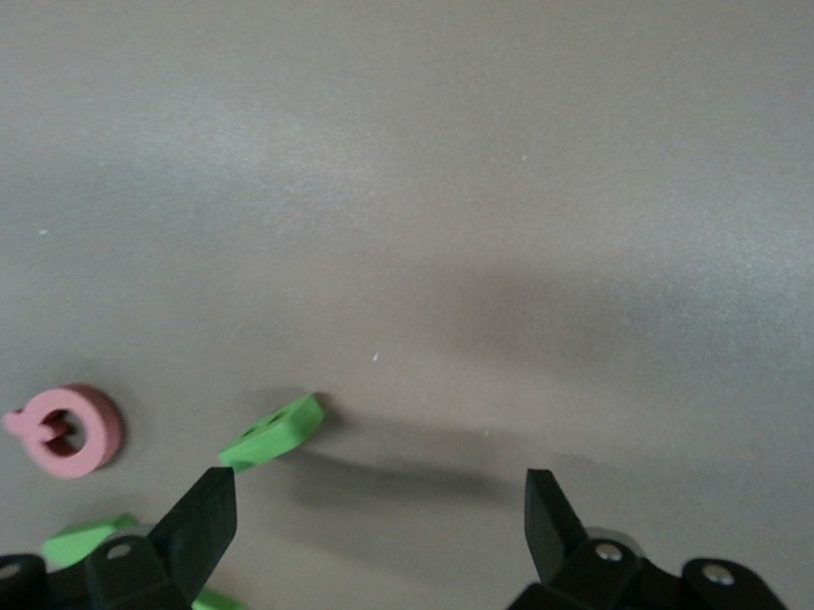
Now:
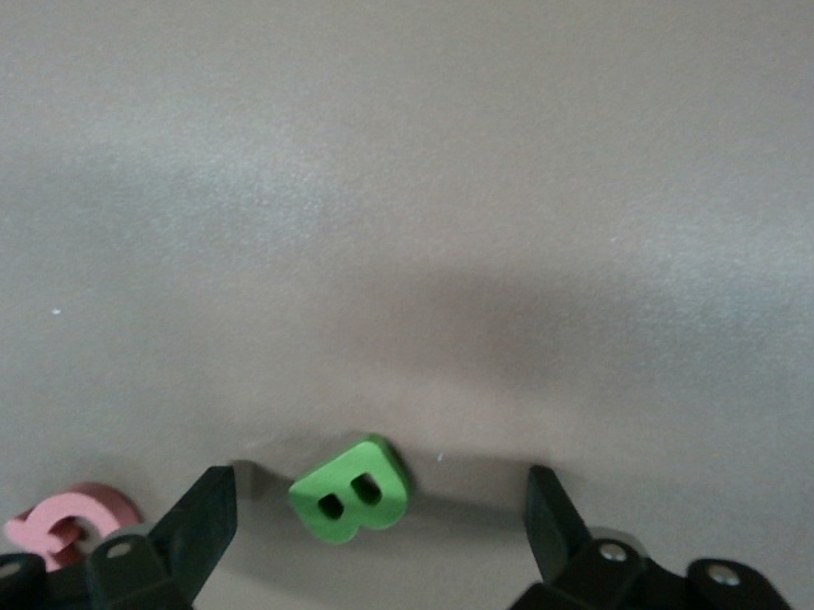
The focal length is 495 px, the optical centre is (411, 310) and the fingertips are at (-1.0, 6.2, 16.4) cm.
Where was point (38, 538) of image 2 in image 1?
[31, 429]
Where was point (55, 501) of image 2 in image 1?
[46, 395]
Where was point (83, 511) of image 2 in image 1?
[70, 404]
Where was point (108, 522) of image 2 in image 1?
[93, 418]
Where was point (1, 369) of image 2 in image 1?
out of view
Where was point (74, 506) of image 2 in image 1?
[62, 399]
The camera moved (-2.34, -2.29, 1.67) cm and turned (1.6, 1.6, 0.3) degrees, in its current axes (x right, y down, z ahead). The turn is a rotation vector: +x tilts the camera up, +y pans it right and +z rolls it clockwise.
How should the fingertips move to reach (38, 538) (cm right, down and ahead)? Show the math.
Match in image 1: (31, 429)
Lens distortion: small
Without the rotation = (31, 429) rotated by (-1.6, -1.6, -0.3) degrees = (6, 449)
Disparity in y = 449 - 538 = -89 px
Pixels from centre = 449 - 310 = 139 px
Depth = (focal length × move down - pixels from centre × move ahead) / disparity = (495 × (-2.29) - 139 × 1.67) / (-89) = (-1133.55 - 232.13) / (-89) = -1365.68 / (-89) = 15.3 cm
Right of the camera = (x - centre x) × depth / focal length = (38 - 411) × 15.3 / 495 = -11.5 cm
Down from the camera = (y - centre y) × depth / focal length = (538 - 310) × 15.3 / 495 = 7.0 cm
From the fingertips = (right, down, depth) - fingertips = (-11.5, 7.0, 15.3) - (-1.0, 6.2, 16.4) = (-10.5, 0.8, -1.1) cm
Between the fingers? no
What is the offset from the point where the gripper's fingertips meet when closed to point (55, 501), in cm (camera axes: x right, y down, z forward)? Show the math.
Match in image 1: (46, 395)
Lens distortion: small
Without the rotation = (46, 395) rotated by (-1.6, -1.6, -0.3) degrees = (23, 413)
Disparity in y = 413 - 501 = -88 px
Pixels from centre = 413 - 310 = 103 px
Depth = (focal length × move down - pixels from centre × move ahead) / disparity = (495 × (-2.29) - 103 × 1.67) / (-88) = (-1133.55 - 172.01) / (-88) = -1305.56 / (-88) = 14.8 cm
Right of the camera ≈ -10.8 cm
Down from the camera ≈ 5.8 cm
From the fingertips = (right, down, depth) - fingertips = (-10.8, 5.8, 14.8) - (-1.0, 6.2, 16.4) = (-9.8, -0.4, -1.6) cm
Between the fingers? no
